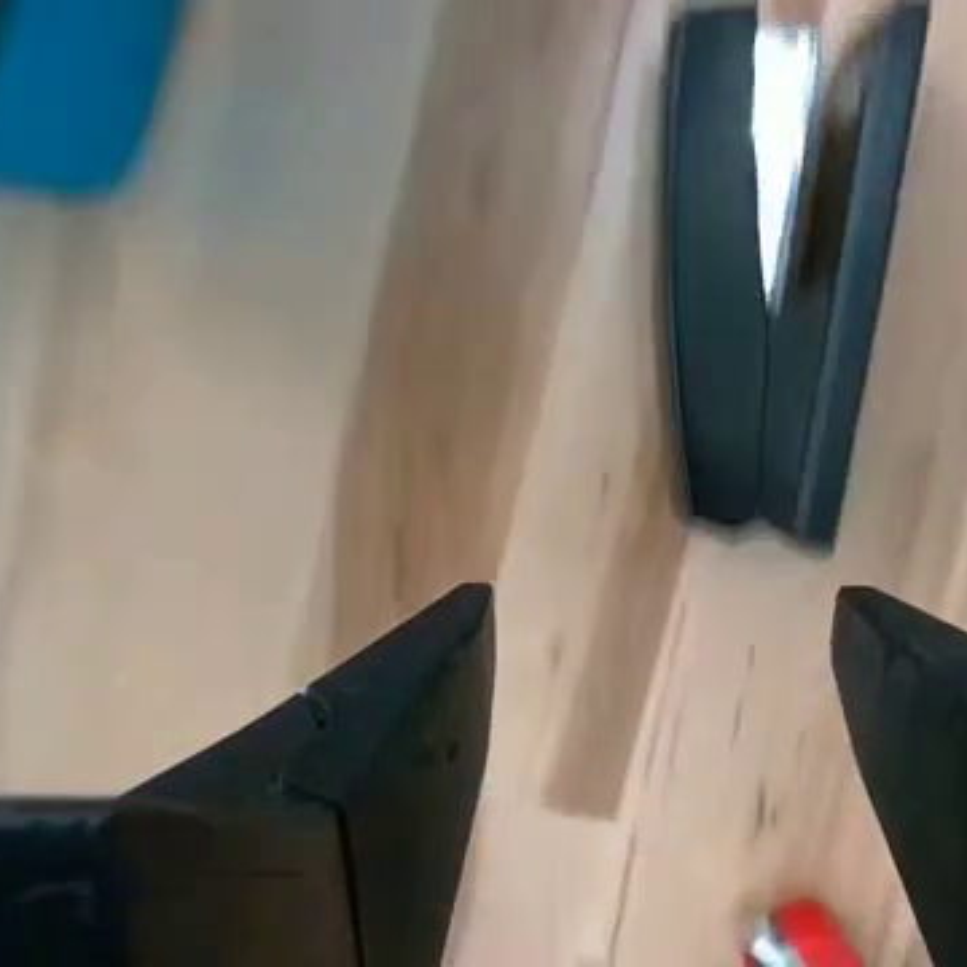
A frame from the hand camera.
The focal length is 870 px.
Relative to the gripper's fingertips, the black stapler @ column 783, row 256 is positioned 1.3in to the right, 1.5in up and 4.0in forward.
